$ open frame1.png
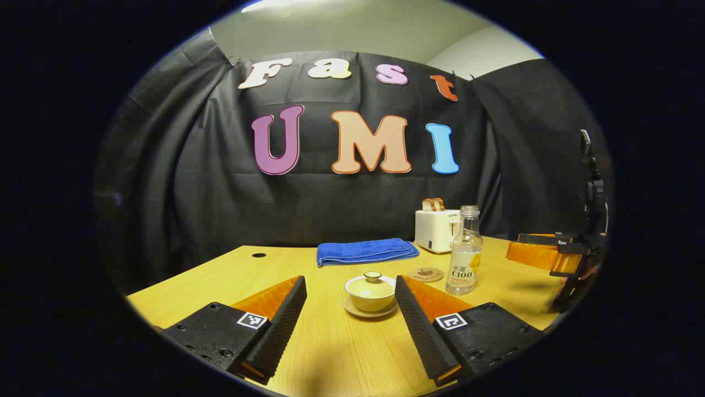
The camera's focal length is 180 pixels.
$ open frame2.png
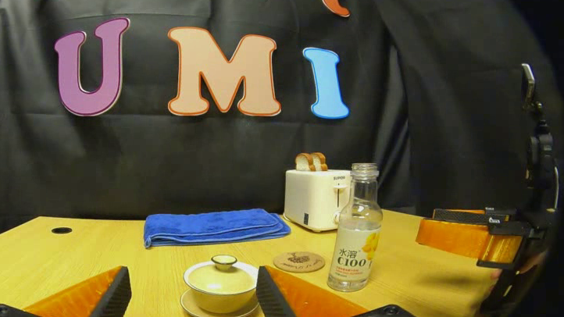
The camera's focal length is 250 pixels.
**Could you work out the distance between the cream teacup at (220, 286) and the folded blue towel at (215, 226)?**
Approx. 34.3 centimetres

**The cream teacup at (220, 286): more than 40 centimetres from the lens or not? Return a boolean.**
False

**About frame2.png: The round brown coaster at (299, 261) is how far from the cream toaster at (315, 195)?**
Approx. 20.9 centimetres

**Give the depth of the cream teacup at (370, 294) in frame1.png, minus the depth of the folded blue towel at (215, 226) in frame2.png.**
-32.0 centimetres

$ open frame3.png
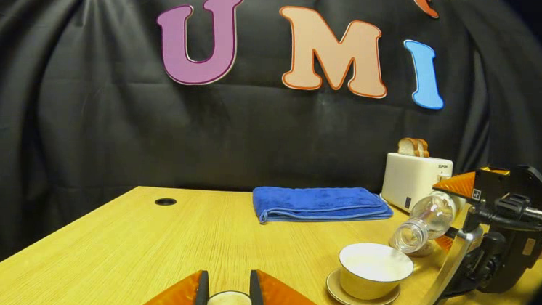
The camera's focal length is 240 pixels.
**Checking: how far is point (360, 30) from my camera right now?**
Approx. 61.1 centimetres

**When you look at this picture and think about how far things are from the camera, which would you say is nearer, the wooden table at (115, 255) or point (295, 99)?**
The wooden table at (115, 255)

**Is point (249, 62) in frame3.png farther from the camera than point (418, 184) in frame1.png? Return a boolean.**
False

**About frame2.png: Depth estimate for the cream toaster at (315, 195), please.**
Approx. 58.2 centimetres

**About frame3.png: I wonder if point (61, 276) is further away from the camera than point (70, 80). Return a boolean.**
False

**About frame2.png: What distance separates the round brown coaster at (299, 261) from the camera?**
Approx. 40.4 centimetres

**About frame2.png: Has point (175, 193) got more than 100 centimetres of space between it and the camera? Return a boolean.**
False

